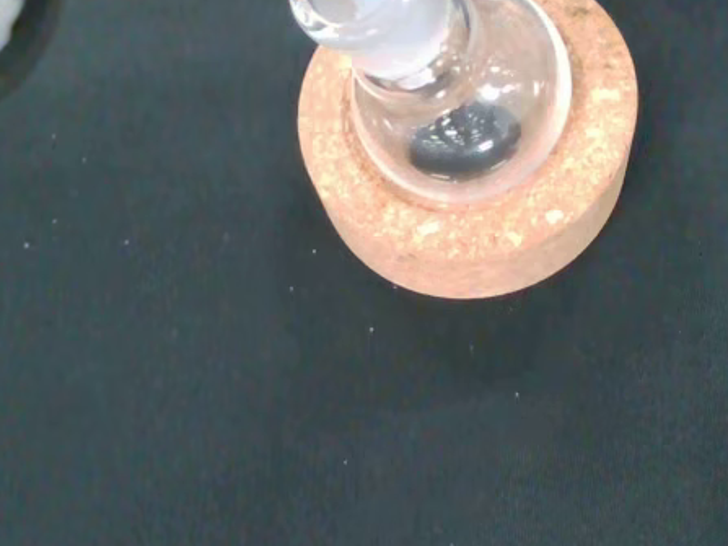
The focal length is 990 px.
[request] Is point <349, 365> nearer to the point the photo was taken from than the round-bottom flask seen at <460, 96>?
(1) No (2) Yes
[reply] 1
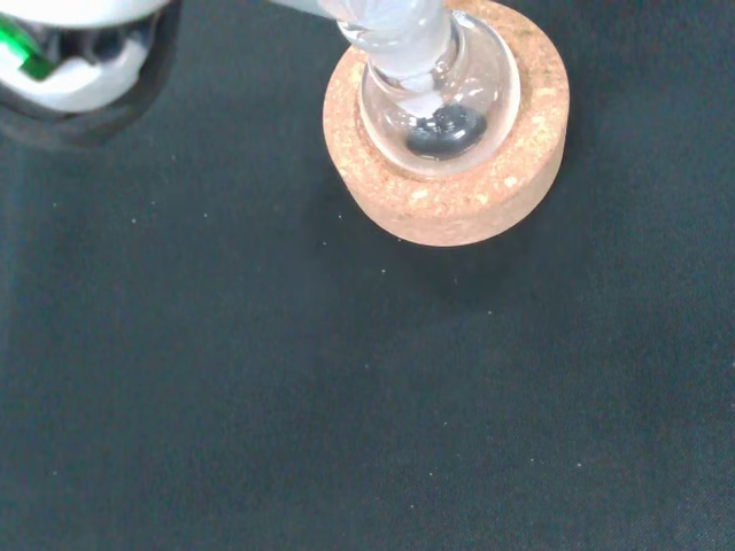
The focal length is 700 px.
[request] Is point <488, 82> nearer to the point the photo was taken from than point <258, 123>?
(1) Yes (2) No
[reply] 1
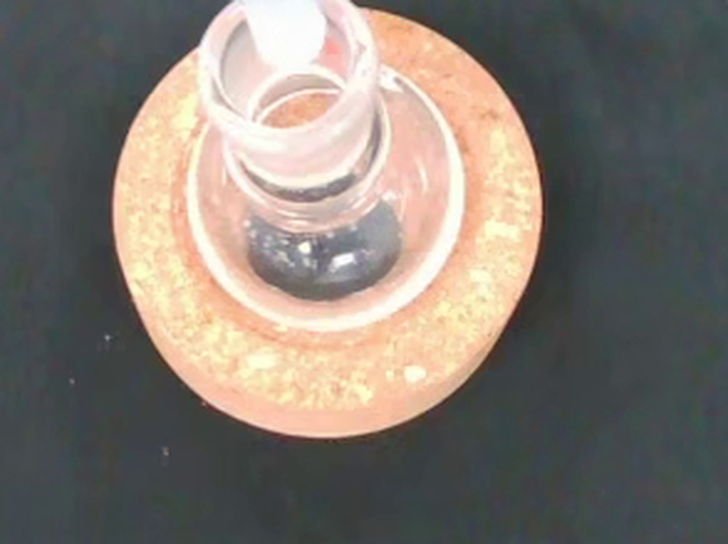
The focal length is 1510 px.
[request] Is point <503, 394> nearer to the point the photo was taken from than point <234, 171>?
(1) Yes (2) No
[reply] 2
